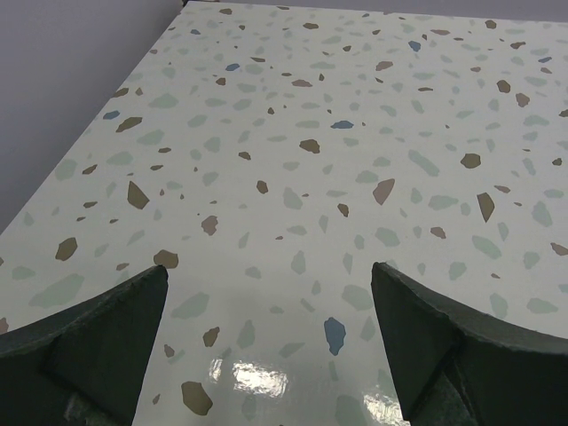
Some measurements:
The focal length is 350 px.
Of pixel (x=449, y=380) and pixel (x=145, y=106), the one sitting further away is pixel (x=145, y=106).
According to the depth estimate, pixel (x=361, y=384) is 0.188 m from the camera.
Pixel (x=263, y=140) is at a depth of 0.300 m.
